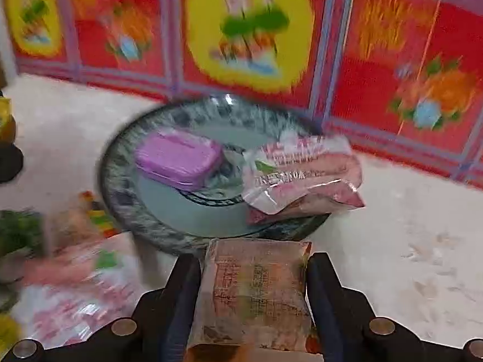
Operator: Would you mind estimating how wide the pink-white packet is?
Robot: 7.1cm.
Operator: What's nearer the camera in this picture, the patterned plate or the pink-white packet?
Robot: The pink-white packet.
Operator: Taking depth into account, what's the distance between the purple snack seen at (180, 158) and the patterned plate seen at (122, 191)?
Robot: 4.7cm.
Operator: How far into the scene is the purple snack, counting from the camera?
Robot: 23.2cm.
